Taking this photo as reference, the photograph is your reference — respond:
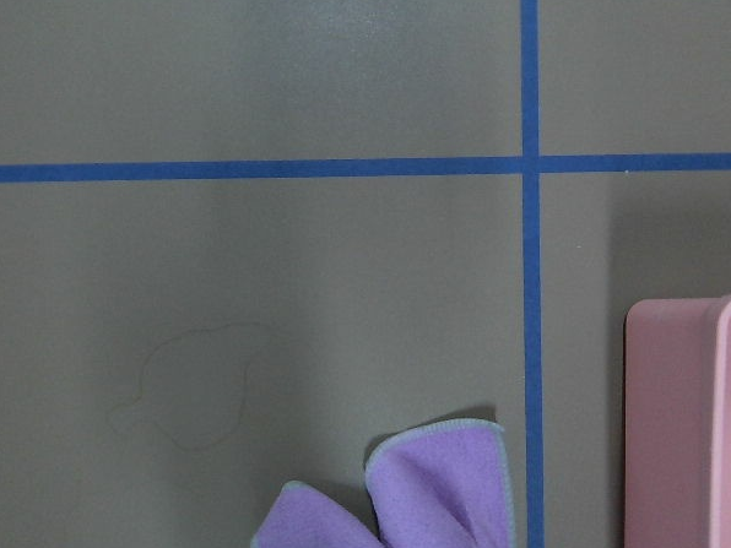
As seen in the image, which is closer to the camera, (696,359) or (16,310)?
(696,359)

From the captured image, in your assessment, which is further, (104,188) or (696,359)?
(104,188)

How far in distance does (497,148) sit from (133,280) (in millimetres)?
225

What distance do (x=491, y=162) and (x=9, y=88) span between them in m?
0.28

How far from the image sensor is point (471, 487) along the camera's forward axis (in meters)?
0.33

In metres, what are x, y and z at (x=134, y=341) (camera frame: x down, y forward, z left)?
(0.039, 0.331, 0.134)

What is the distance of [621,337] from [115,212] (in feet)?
0.99

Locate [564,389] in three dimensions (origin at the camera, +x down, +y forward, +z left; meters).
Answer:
(0.068, 0.333, -0.117)

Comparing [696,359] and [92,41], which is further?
[92,41]

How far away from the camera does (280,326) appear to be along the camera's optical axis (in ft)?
1.09

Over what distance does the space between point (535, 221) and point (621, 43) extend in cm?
11.5

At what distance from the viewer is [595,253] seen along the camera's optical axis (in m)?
0.33

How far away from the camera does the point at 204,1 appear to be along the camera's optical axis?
0.33m

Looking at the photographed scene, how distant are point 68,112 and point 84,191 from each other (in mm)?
47

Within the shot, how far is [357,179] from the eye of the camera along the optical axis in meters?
0.33

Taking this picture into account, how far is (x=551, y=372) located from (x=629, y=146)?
14.0 cm

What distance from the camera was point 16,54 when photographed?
0.33 m

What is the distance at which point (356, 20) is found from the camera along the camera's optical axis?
328 millimetres

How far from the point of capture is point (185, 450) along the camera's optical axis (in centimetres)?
33.2

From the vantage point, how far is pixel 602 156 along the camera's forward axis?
33.0 cm

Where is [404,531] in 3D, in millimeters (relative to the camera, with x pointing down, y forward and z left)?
(137, 301, -21)
